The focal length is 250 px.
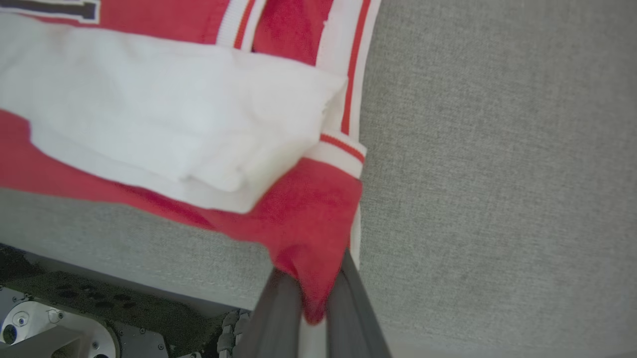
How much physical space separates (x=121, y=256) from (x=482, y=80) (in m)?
0.195

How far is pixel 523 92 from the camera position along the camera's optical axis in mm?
118

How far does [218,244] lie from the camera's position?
0.373ft

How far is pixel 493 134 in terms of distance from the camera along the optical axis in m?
0.117

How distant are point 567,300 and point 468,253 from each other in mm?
67

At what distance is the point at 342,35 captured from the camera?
10.5 centimetres

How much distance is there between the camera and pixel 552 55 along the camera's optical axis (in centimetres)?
11.9

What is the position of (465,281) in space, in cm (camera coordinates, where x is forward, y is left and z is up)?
(12.2, -7.5, -5.2)

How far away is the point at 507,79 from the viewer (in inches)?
4.60

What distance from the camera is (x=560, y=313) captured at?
126mm

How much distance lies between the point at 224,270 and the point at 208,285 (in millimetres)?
11

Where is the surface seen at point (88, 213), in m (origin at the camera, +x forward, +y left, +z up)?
(0.117, 0.113, -0.017)

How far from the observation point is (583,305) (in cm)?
12.7

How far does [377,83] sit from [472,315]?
12.7cm

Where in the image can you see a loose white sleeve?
[164,125]
